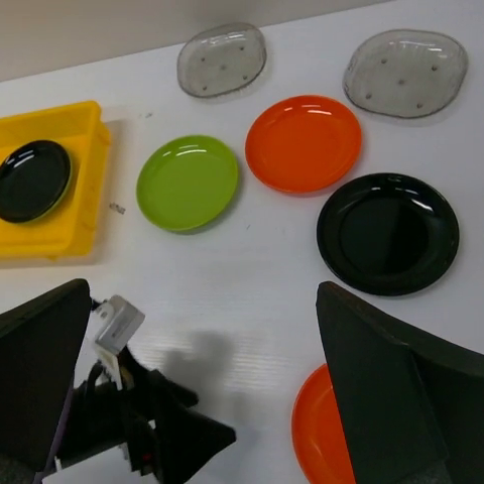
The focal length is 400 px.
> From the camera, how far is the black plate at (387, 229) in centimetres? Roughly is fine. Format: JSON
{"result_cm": 46}
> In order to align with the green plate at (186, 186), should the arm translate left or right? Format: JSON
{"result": "left"}
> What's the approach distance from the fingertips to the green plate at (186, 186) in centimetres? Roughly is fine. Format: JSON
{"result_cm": 34}
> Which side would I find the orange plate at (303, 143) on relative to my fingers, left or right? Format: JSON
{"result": "right"}
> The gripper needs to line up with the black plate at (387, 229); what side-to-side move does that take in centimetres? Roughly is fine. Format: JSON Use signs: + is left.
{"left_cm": -20}
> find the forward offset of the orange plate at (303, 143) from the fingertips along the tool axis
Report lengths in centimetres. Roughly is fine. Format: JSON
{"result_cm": 36}
